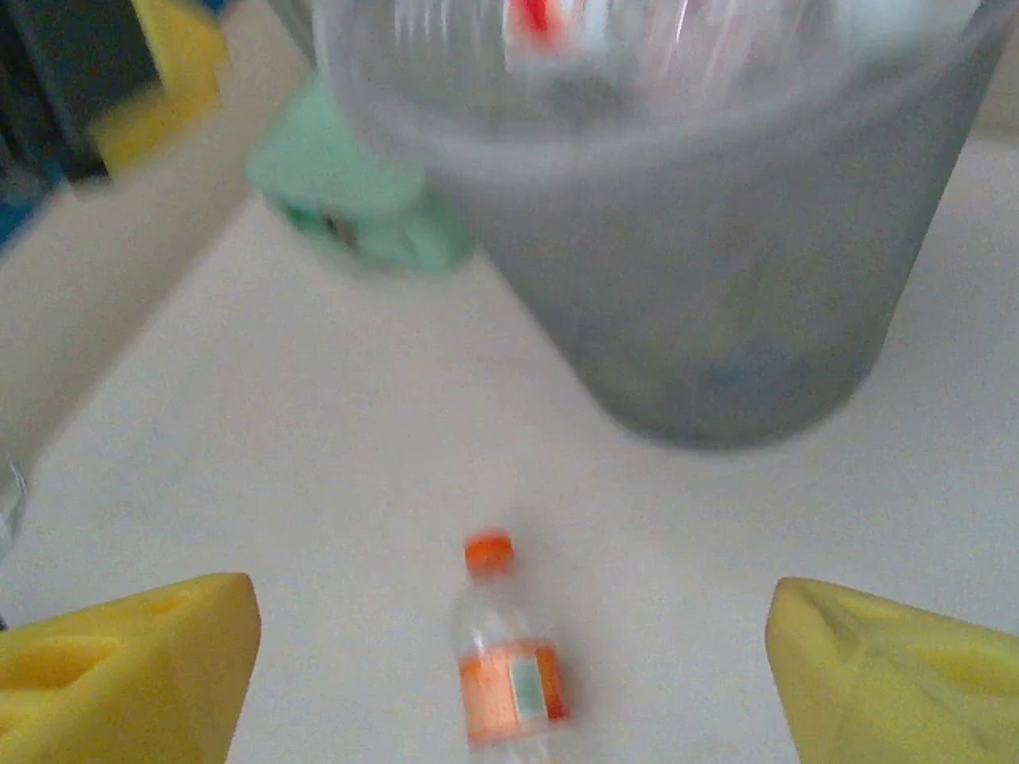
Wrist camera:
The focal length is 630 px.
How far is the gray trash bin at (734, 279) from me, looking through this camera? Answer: 23.0 centimetres
